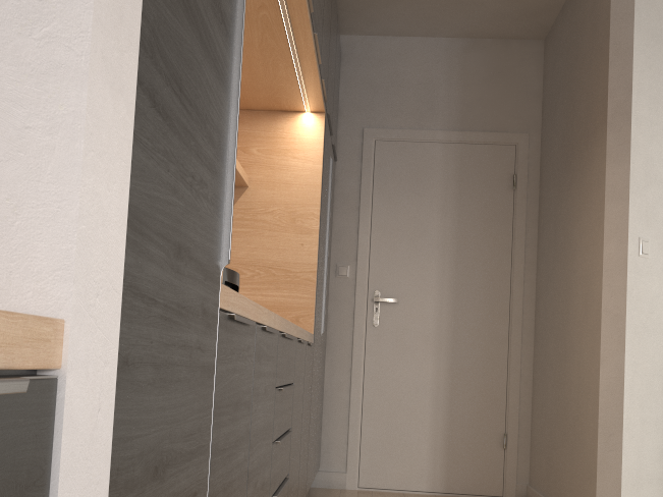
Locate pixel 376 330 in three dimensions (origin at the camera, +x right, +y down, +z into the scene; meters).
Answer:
(0.26, 0.48, 5.29)

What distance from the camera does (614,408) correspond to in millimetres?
3651

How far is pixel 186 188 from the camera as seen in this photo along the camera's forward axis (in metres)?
1.20

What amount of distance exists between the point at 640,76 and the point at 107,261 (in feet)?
11.2

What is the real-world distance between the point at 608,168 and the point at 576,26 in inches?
42.3

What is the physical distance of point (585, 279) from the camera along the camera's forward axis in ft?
13.4

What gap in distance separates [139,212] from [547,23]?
4.66 meters

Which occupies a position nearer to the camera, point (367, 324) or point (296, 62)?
point (296, 62)

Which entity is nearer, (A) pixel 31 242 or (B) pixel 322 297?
(A) pixel 31 242

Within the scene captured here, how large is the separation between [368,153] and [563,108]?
3.90 feet

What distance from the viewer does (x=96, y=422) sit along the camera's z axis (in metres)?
0.82

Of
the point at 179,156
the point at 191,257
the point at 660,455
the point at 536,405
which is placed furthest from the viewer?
the point at 536,405

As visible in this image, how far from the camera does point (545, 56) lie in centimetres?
541

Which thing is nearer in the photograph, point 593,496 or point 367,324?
point 593,496

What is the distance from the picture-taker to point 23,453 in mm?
661

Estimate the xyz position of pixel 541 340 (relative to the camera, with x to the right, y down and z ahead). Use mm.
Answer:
(1159, 512, 5023)

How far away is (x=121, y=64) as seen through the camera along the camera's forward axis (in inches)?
34.1

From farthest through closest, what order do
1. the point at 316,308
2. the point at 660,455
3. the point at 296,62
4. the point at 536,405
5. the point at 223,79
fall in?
the point at 536,405, the point at 316,308, the point at 660,455, the point at 296,62, the point at 223,79

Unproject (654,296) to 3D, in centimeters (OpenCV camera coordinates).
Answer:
(135, 20, 383)

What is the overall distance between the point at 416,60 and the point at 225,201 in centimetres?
417

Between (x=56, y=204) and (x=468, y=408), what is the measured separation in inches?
184

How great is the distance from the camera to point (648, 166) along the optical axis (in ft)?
12.6

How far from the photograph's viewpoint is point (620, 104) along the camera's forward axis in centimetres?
382
